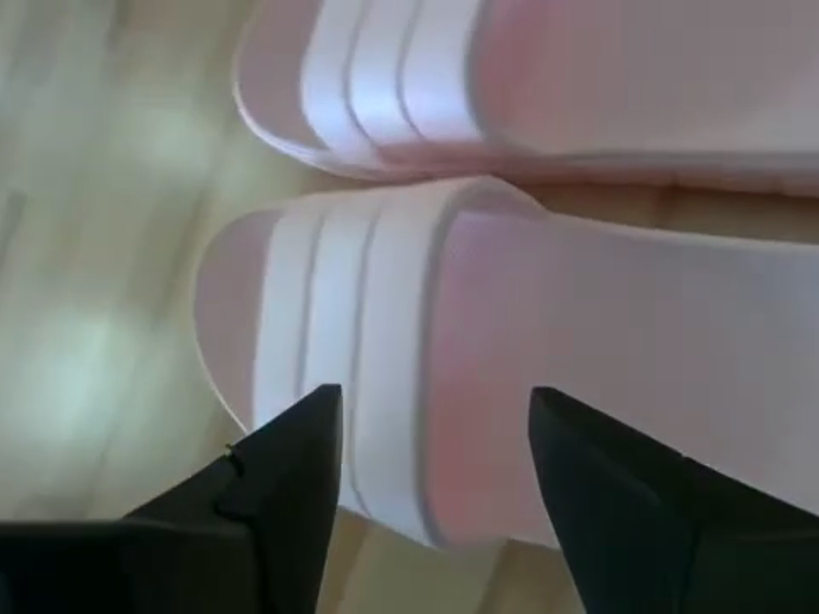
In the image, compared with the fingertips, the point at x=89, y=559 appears lower.
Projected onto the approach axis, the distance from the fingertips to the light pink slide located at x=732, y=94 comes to 7.7 centimetres.
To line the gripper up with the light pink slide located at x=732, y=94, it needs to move 9.2 centimetres right.
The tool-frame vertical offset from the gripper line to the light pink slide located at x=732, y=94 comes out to 6.1 centimetres up.
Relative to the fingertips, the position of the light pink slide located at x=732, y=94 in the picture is higher.
